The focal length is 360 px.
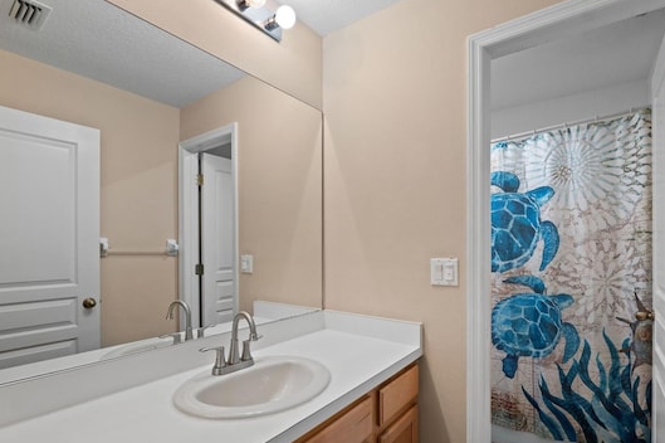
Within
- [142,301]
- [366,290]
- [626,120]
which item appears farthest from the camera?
[626,120]

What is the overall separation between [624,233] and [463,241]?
122 cm

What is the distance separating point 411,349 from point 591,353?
1309 millimetres

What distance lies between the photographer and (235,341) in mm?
1261

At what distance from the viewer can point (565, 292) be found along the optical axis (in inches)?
83.9

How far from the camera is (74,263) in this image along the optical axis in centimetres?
103

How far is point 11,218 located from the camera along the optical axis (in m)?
0.91

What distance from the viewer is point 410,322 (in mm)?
1531

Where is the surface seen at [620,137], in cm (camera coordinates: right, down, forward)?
(161, -46, 202)

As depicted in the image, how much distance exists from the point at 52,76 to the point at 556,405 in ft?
9.12

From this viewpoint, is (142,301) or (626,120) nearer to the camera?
(142,301)

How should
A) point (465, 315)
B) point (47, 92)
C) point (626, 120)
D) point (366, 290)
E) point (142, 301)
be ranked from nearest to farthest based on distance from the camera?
point (47, 92)
point (142, 301)
point (465, 315)
point (366, 290)
point (626, 120)

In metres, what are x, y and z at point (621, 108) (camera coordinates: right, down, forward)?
(1.65, -0.64, 2.07)

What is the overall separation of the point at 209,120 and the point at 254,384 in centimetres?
98

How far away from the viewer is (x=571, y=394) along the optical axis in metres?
2.06

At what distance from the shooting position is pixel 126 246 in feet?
3.79

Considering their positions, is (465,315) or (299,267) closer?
(465,315)

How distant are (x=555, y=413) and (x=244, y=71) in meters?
2.50

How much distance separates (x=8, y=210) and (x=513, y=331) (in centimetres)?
246

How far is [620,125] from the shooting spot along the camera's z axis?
2.03m

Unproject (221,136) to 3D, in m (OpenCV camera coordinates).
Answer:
(-0.44, -0.33, 1.47)

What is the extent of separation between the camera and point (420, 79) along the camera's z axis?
1564 millimetres

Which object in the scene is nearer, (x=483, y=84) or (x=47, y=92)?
(x=47, y=92)
